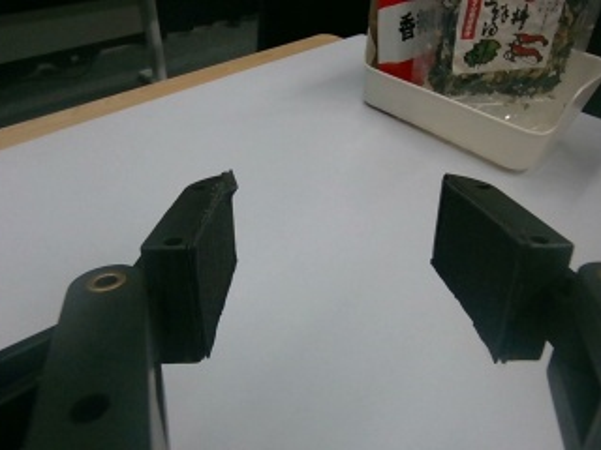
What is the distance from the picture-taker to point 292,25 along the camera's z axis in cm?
150.4

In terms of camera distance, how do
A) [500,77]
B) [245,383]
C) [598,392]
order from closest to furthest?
1. [598,392]
2. [245,383]
3. [500,77]

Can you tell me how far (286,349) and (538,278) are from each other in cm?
19.5

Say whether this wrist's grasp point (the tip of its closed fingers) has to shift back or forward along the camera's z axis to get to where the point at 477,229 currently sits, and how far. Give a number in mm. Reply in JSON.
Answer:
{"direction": "back", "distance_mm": 17}

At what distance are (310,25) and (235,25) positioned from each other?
1.357 m

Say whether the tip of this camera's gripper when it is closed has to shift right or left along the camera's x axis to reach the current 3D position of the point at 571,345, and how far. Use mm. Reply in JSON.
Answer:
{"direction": "right", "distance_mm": 41}

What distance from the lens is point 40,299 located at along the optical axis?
0.875 ft

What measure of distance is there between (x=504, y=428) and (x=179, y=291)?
0.743ft

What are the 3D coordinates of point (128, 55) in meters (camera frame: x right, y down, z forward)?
(-0.916, -0.908, 2.188)

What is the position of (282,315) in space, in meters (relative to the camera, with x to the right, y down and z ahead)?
(-0.012, 0.060, 0.270)

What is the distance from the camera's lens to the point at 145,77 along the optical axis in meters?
1.963

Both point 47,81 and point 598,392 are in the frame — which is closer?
point 598,392

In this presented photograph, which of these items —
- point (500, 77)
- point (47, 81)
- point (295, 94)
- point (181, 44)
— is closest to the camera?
point (500, 77)

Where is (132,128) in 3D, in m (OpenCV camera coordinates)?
(-0.174, -0.100, 0.426)

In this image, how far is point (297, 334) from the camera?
26.0cm

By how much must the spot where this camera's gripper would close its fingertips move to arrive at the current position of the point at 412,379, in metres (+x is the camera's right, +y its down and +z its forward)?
(0.060, 0.098, 0.136)

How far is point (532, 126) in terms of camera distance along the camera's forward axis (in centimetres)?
47.3

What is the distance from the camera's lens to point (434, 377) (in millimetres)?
245

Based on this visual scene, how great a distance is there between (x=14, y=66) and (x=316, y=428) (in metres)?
2.218

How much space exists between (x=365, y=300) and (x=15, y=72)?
2172mm

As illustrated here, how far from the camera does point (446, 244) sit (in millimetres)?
105

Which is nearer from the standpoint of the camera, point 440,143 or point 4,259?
point 4,259

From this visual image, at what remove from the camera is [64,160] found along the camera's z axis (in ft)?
1.241

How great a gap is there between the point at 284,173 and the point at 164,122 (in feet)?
0.503

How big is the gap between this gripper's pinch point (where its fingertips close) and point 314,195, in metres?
0.258

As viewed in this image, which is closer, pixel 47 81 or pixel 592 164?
pixel 592 164

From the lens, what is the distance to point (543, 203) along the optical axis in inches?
15.02
